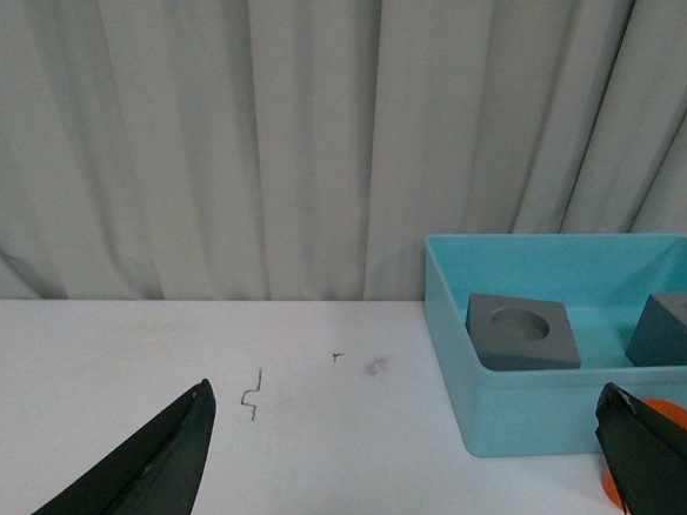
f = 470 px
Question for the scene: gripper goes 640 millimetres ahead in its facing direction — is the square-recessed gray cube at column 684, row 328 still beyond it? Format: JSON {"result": false}
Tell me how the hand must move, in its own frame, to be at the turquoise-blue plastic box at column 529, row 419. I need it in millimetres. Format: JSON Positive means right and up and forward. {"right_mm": 130, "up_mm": -204, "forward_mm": 190}
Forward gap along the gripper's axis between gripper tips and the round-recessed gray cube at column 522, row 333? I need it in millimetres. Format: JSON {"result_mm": 274}
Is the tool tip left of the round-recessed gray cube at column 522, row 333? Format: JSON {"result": true}
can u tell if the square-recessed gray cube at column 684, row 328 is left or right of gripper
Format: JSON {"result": "right"}
